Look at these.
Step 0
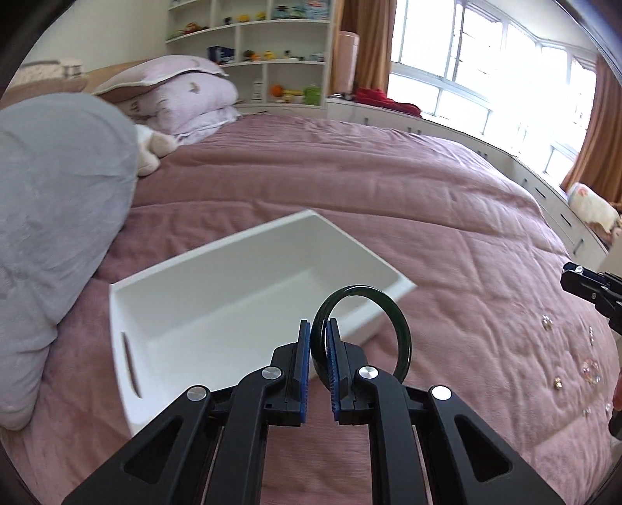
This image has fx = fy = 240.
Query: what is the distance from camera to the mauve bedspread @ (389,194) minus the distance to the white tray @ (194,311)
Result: About 222 millimeters
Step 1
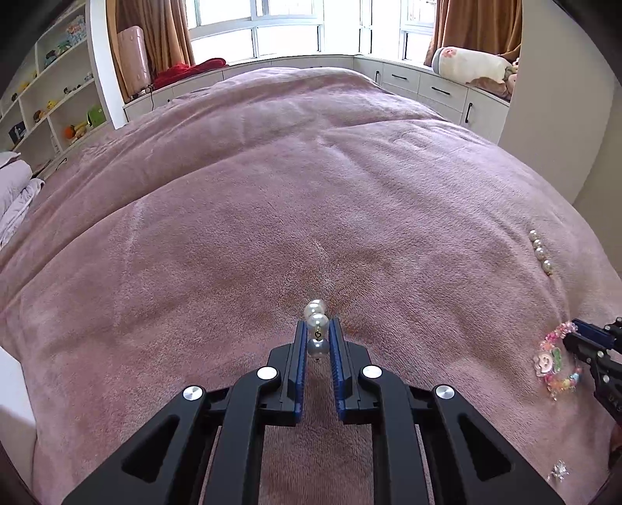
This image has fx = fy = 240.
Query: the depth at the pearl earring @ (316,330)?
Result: About 112 millimeters
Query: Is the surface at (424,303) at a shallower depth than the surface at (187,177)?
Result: Yes
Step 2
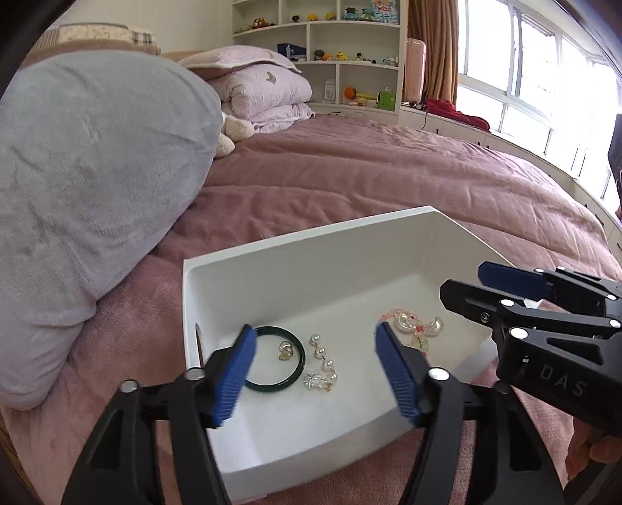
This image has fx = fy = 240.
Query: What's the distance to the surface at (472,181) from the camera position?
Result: About 475 millimeters
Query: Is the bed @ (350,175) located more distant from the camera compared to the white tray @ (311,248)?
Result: Yes
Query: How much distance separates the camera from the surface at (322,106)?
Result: About 1203 millimeters
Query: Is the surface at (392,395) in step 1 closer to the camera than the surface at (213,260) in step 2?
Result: Yes
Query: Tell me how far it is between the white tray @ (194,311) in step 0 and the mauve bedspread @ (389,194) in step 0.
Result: About 454 millimeters
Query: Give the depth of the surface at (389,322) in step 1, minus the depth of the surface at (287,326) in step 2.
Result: -115 millimeters
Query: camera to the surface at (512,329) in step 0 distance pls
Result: About 281 millimeters
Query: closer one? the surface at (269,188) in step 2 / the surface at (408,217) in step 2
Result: The surface at (408,217) in step 2
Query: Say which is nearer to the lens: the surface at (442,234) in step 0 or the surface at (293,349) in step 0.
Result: The surface at (293,349) in step 0
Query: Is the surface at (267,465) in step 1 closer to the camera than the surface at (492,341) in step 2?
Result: Yes
